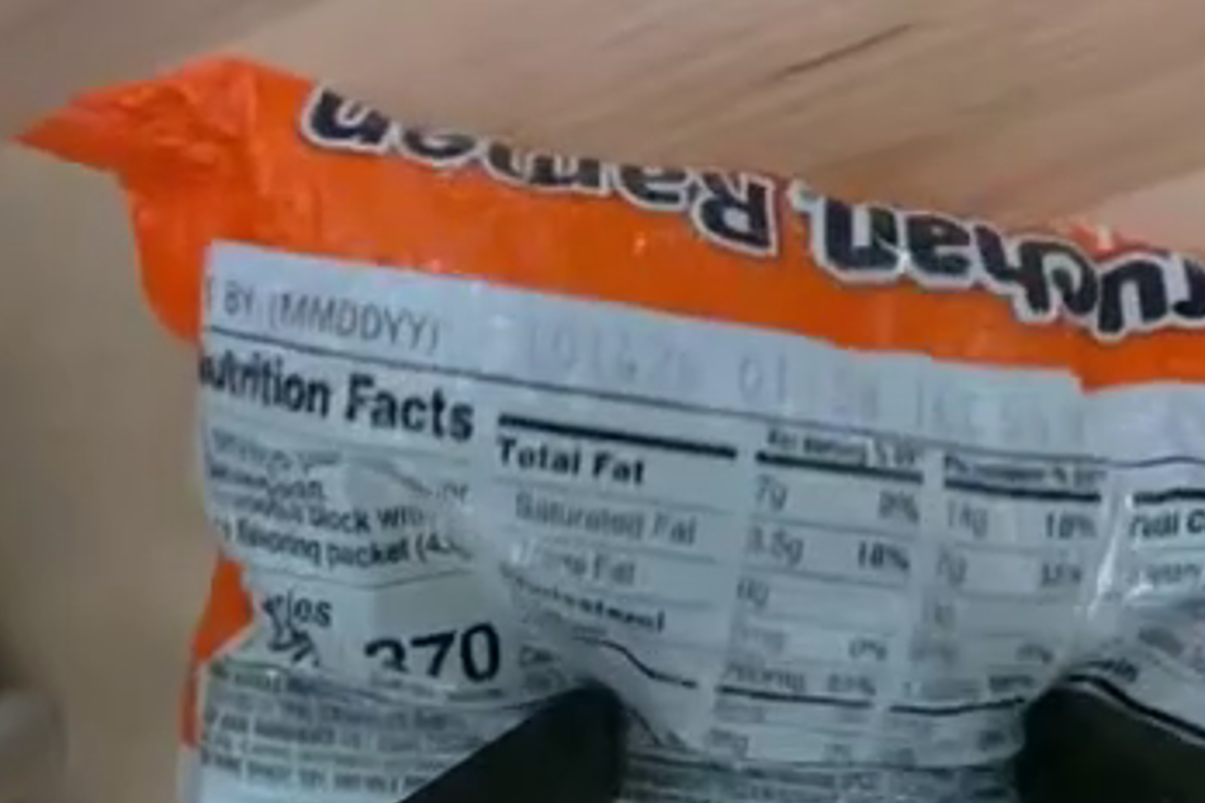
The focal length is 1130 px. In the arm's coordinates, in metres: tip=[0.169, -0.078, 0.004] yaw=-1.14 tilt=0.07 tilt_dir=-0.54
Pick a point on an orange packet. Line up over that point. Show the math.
Orange packet: at (888, 572)
Where the gripper would land: (824, 742)
Offset right in the picture ≈ 0.003 m
Offset up in the picture ≈ 0.022 m
Picture right, in the arm's axes = (cos(yaw), sin(yaw)) = (cos(-1.14), sin(-1.14)) = (0.418, -0.909)
Picture up, in the arm's axes = (-sin(yaw), cos(yaw)) = (0.909, 0.418)
Move = offset right × picture right + offset up × picture up = 0.003 × (0.418, -0.909) + 0.022 × (0.909, 0.418) = (0.021, 0.006) m
New position = tip + move = (0.169, -0.078) + (0.021, 0.006) = (0.190, -0.072) m
Distance to move = √(0.021² + 0.006²) = 0.022 m
Lined up before the move (within 0.02 m)? 0.022 ≥ 0.02, so no
